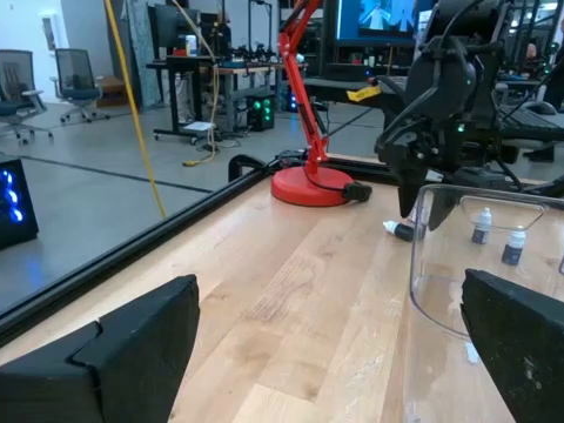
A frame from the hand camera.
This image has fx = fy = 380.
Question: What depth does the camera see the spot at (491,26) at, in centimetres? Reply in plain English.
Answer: 40 cm from the camera.

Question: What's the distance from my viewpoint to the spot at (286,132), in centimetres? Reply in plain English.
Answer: Roughly 474 cm.

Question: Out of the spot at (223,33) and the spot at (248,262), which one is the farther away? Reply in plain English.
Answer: The spot at (223,33), it's more distant.

